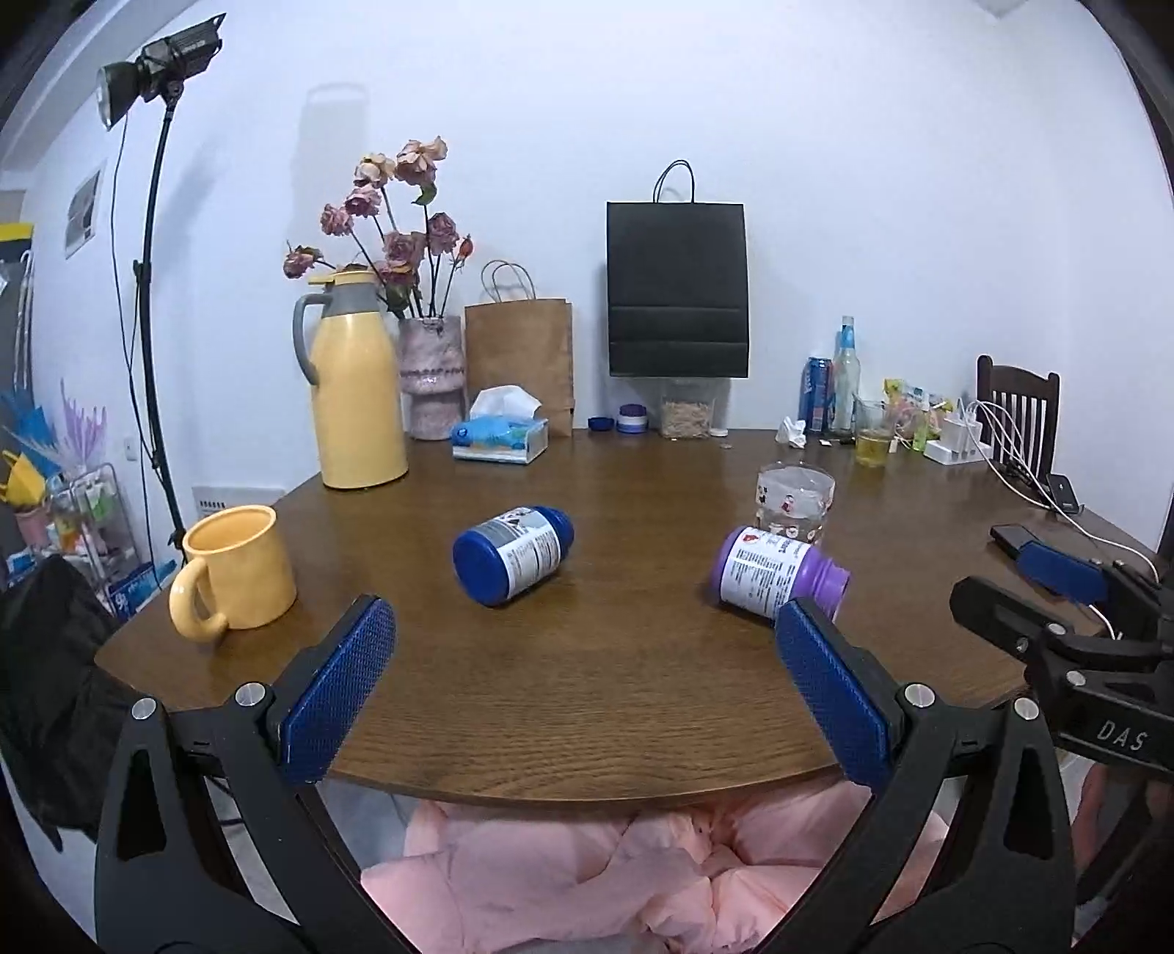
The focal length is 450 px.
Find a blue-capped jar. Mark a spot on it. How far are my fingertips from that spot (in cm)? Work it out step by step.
Where the fingertips would meet: at (582, 585), depth ≈ 13.1 cm
Blue-capped jar: at (511, 551), depth ≈ 32.9 cm
Ahead = object depth - fingertip depth = 32.9 - 13.1 = 19.8 cm
Right of the fingertips ≈ -5.3 cm
Down from the fingertips ≈ 2.7 cm
Distance = sqrt(ahead^2 + right^2 + down^2) = sqrt(19.8^2 + (-5.3)^2 + 2.7^2) = 20.7 cm
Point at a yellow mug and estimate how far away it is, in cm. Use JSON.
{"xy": [238, 571], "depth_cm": 27.1}
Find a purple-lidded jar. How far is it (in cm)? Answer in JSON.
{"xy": [760, 571], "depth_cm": 30.4}
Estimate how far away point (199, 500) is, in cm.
101.1
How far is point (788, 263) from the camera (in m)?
0.82
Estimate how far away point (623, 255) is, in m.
0.73
